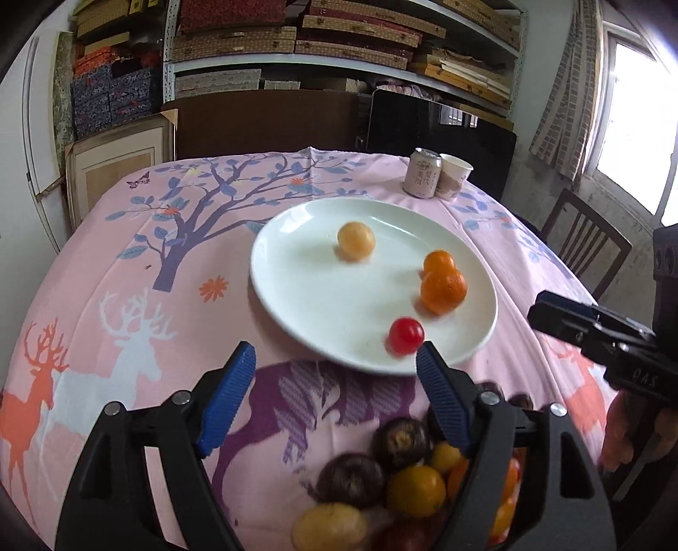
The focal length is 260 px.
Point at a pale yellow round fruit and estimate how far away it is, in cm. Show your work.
Location: (356, 241)
Endpoints: (356, 221), (356, 262)
Size in the image = 262 - 221 = 41 px
Physical size ≈ 4.6 cm
Depth = focal length * physical size / size in the image = 260 * 4.6 / 41 = 29.2 cm
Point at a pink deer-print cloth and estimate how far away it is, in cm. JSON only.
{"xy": [127, 297], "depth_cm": 20.9}
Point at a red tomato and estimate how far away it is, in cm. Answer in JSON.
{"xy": [406, 335], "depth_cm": 19.5}
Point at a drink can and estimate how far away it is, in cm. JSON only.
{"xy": [422, 173], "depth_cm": 44.1}
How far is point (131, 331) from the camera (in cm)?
18.4
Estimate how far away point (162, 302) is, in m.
0.217
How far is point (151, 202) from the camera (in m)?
0.357
